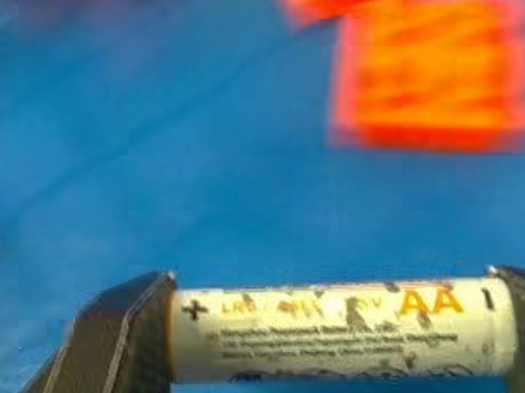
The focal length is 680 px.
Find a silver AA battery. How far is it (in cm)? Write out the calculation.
Location: (342, 328)
Edges: (342, 284), (344, 376)
Apparent size = sqrt((344 - 342)^2 + (376 - 284)^2) = 92 px
Physical size ≈ 1.3 cm
Depth = focal length * physical size / apparent size = 680 * 1.3 / 92 = 9.6 cm
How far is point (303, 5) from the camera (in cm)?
16.3
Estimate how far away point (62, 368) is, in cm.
7.5
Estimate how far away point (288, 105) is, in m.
0.155
